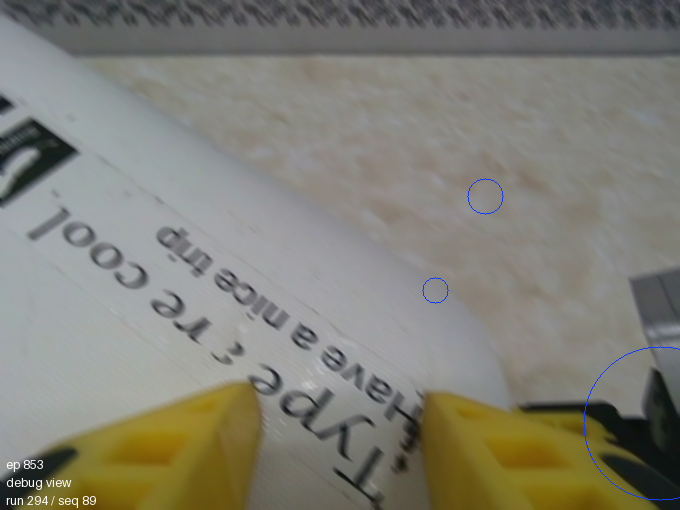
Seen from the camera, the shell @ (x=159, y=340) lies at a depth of 11 cm.
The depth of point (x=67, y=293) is 12 cm.
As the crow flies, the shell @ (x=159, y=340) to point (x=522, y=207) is 35 cm.
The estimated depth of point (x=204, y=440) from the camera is 7 cm.
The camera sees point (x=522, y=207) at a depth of 38 cm.
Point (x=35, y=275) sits 12 cm from the camera.
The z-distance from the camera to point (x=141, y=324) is 11 cm.
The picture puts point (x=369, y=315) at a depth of 12 cm.
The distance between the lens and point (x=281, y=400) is 11 cm.
